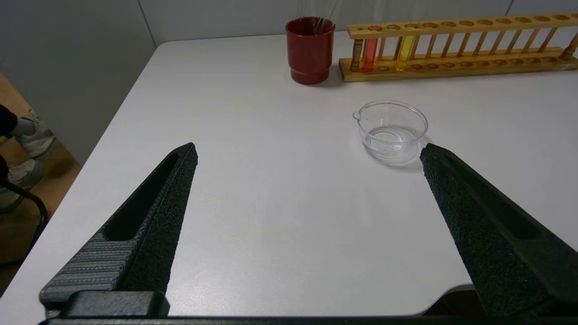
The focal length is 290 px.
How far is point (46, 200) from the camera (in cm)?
141.9
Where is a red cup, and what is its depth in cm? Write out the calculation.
Location: (309, 46)
Edge pixels: (287, 50), (332, 50)
Span in pixels = 332 - 287 = 45 px
Real span ≈ 7.3 cm
Depth = focal length × real span / span in pixels = 290 × 7.3 / 45 = 47.0 cm
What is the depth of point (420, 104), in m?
0.450
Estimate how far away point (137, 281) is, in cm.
7.3
